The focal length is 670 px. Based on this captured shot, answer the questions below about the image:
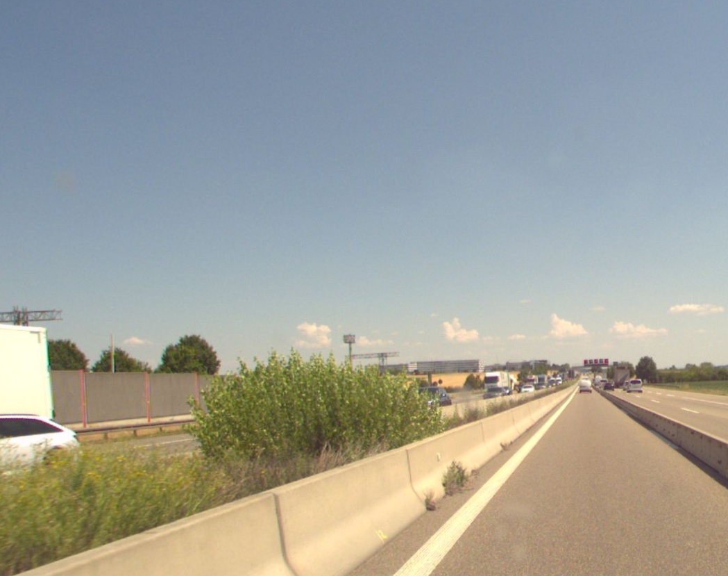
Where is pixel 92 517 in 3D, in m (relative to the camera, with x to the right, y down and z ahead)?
(-1.52, 1.37, 4.53)

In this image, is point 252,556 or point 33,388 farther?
point 33,388

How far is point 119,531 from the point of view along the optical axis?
410 centimetres

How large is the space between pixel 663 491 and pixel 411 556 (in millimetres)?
4419

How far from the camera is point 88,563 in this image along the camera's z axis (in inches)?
133

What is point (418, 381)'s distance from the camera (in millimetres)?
10963

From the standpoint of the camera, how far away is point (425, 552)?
6076 millimetres

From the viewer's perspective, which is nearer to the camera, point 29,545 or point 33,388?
point 29,545

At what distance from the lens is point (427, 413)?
418 inches

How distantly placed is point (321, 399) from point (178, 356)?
81.5 m

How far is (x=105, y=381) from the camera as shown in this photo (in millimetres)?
48763

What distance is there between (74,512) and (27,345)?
1746 centimetres

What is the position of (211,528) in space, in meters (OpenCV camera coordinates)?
(-0.84, 1.40, 4.27)

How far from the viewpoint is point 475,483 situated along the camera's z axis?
403 inches

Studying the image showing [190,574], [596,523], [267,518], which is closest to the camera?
[190,574]

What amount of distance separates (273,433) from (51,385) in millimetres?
13061

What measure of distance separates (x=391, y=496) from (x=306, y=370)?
131 inches

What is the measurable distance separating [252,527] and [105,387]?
46.6 m

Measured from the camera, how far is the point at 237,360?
10.7m

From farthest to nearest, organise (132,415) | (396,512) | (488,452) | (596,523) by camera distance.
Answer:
(132,415) > (488,452) > (396,512) > (596,523)

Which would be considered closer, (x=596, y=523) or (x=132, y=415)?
(x=596, y=523)

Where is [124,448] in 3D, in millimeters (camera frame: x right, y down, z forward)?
(-1769, 1278, 6003)

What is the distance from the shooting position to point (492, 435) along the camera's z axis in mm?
14979
